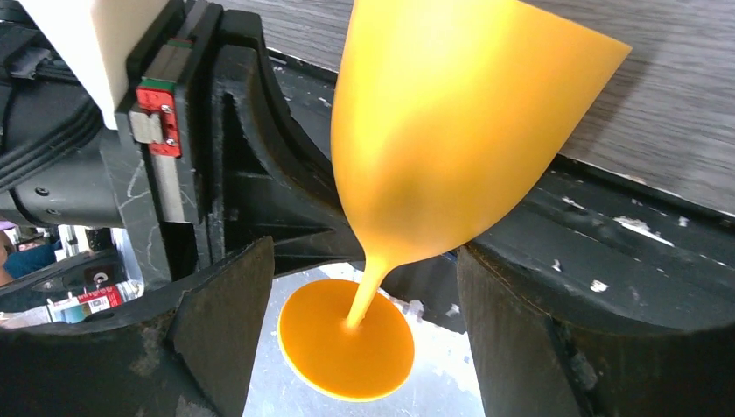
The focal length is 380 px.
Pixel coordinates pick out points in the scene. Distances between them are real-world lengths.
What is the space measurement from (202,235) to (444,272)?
0.121 m

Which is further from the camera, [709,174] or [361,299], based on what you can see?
[361,299]

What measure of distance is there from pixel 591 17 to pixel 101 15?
0.149 m

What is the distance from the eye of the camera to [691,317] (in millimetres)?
131

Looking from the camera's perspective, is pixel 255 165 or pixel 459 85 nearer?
pixel 459 85

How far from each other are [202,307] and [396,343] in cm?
12.5

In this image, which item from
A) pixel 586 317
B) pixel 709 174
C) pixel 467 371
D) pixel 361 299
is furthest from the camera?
pixel 467 371

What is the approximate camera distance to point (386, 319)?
200 mm

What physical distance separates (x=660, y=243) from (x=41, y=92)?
8.22 inches

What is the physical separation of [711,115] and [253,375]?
419 millimetres

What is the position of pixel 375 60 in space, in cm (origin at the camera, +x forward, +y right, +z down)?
(10.2, 0.2, -4.0)

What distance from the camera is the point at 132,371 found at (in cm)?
6.3

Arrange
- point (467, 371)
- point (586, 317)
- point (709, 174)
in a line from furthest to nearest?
1. point (467, 371)
2. point (709, 174)
3. point (586, 317)

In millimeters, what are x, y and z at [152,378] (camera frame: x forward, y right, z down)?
(69, -39, 31)

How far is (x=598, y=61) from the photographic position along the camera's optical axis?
91mm

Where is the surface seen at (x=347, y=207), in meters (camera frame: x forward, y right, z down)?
(0.138, -0.007, 0.000)

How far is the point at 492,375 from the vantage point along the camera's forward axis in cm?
10.7

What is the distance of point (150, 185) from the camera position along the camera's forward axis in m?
0.109

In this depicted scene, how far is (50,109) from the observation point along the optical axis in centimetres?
11.2

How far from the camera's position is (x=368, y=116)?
4.34 inches

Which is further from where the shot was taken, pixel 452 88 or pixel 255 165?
pixel 255 165

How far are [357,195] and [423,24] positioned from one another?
5.8 cm

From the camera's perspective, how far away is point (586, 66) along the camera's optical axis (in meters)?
0.091
